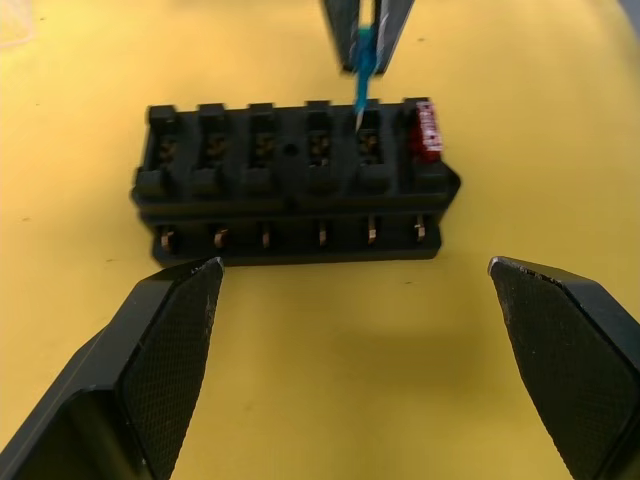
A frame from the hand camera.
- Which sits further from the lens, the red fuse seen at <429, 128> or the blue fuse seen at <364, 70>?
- The red fuse is further.
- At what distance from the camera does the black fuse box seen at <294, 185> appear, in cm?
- Maybe 11 cm.
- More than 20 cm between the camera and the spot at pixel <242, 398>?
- No.
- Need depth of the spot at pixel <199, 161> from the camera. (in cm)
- 12 cm.
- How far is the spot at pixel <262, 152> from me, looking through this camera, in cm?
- About 12 cm from the camera.
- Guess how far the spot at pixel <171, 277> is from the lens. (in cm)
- The camera is 8 cm from the spot at pixel <171, 277>.
